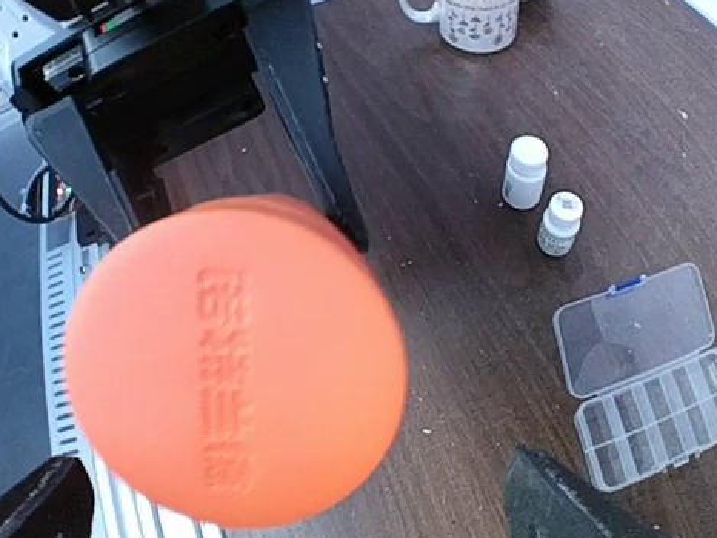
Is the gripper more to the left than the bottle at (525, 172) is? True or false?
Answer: True
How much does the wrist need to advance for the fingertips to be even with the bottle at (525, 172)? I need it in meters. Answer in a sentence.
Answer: Depth-wise, along the approach, the bottle at (525, 172) lies in front of the fingers by 0.286 m.
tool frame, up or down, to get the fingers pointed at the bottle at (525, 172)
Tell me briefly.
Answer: It's down in the gripper's frame.
